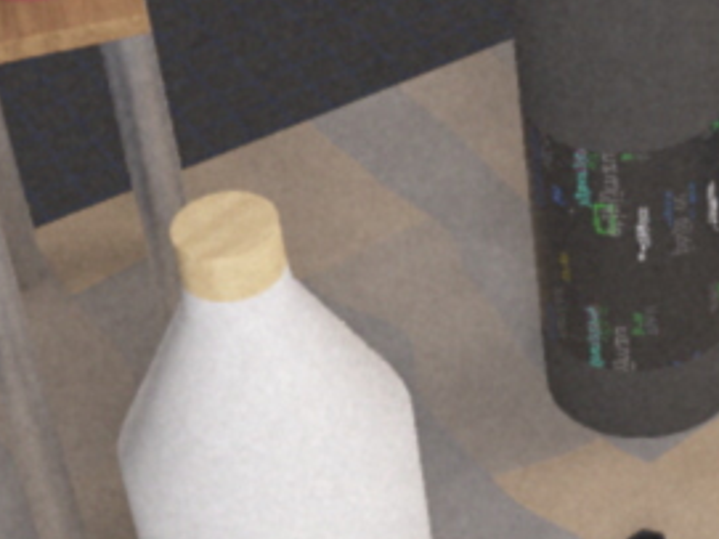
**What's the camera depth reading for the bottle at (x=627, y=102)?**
927 mm.

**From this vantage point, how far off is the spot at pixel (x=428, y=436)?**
1059 mm.

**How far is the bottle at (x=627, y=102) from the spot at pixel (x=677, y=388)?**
154 mm.

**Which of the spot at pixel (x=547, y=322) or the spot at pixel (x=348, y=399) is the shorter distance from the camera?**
The spot at pixel (x=348, y=399).

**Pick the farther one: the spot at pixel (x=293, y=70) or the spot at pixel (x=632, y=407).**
The spot at pixel (x=293, y=70).

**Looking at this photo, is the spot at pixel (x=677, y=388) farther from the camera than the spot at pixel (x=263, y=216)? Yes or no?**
Yes.

